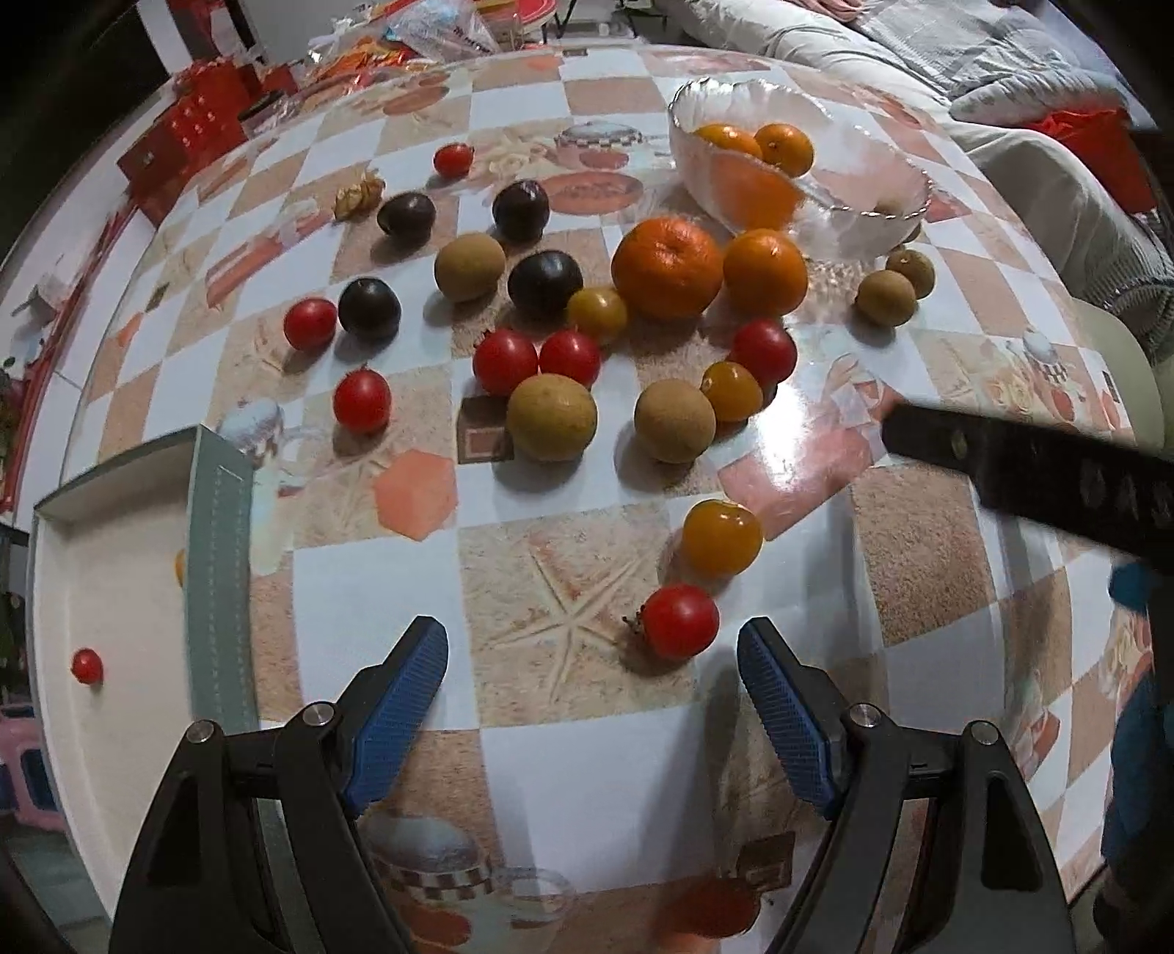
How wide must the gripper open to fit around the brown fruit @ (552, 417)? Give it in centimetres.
Close to 2.7 centimetres.
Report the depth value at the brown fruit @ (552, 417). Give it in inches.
Maybe 4.9 inches.
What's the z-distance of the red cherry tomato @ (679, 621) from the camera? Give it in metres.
It's roughly 0.113 metres from the lens.
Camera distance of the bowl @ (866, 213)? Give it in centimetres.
11.8 centimetres, roughly.
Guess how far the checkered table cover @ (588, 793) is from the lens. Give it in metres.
It's 0.115 metres away.
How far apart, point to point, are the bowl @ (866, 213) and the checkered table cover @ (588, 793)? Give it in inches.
About 8.5 inches, straight-line.
